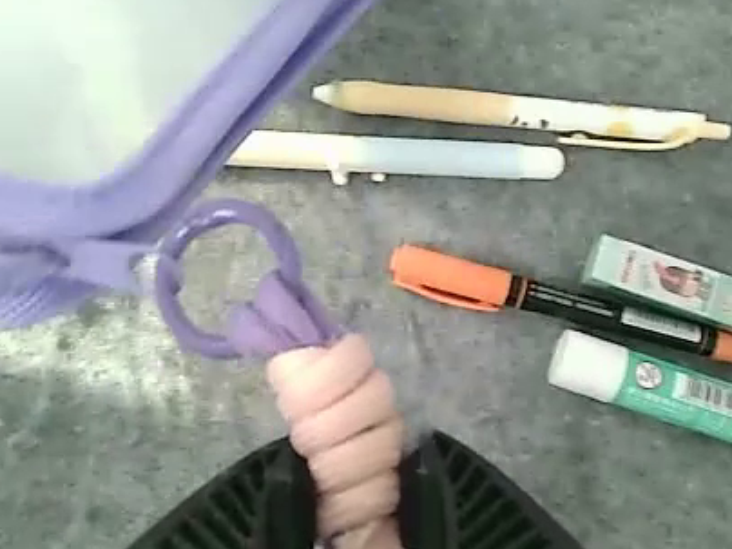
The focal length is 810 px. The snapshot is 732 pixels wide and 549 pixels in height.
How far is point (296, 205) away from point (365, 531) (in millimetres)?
174

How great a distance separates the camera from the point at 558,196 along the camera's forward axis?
285 millimetres

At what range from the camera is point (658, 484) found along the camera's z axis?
276 mm

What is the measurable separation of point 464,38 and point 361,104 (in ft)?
0.15

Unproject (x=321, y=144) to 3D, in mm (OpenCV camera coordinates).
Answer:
(-15, -44, 284)

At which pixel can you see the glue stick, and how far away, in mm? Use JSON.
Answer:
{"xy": [671, 392], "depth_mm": 260}

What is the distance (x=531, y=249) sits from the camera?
28.4cm

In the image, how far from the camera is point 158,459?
0.919 ft

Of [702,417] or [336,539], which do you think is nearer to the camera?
[336,539]

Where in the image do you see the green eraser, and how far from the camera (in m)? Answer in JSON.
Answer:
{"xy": [674, 281], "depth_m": 0.264}

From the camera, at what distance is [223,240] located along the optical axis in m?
0.29

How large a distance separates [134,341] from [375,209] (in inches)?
3.69

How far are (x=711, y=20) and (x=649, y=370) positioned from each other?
0.421 ft

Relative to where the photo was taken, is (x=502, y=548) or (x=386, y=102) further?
(x=386, y=102)

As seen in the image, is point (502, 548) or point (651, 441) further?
point (651, 441)

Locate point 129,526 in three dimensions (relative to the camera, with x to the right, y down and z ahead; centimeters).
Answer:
(-8.0, 8.5, 27.9)

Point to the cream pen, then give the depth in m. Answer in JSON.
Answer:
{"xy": [522, 111], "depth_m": 0.282}

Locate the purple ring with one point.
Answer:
(227, 216)

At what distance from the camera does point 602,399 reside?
0.27 m

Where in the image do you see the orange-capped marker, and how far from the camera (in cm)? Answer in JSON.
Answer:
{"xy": [586, 307], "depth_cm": 27.1}

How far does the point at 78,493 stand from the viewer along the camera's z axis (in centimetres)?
28.0

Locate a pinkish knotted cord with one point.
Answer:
(341, 406)

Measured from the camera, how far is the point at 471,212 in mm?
286
